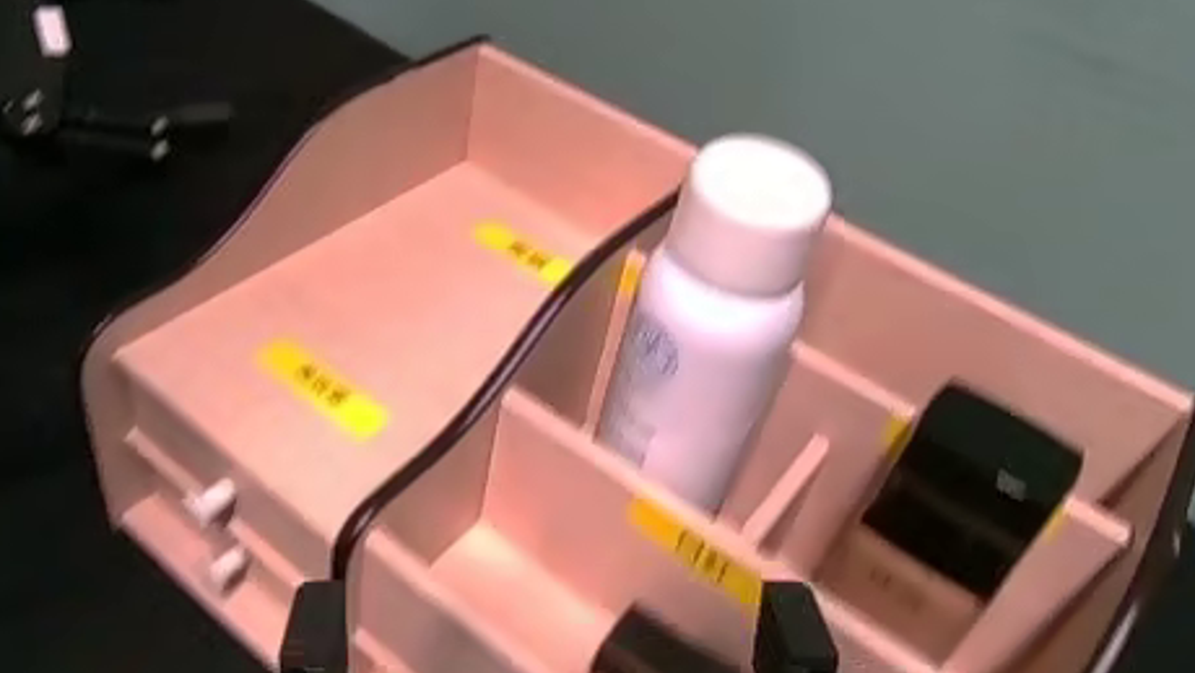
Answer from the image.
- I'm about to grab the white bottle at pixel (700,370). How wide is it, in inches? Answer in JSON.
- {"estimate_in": 1.6}
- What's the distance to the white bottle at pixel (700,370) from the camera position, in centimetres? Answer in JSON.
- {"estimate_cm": 26.2}
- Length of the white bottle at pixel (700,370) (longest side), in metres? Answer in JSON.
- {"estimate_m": 0.102}
